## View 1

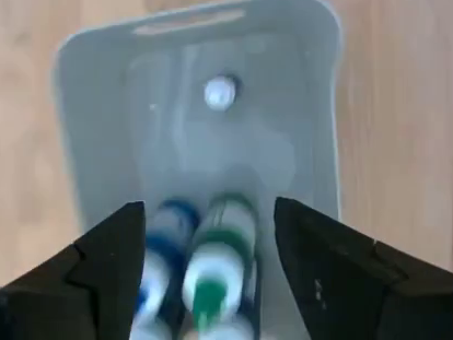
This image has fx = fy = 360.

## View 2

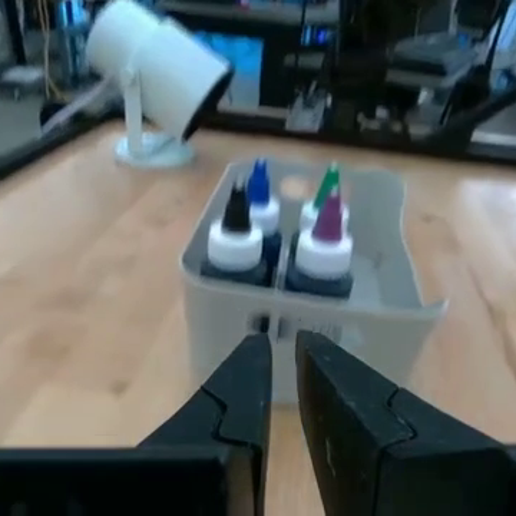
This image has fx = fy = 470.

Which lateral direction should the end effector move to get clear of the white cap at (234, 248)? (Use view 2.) right
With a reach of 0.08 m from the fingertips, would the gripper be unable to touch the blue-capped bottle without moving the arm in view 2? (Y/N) Y
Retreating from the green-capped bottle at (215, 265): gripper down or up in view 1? up
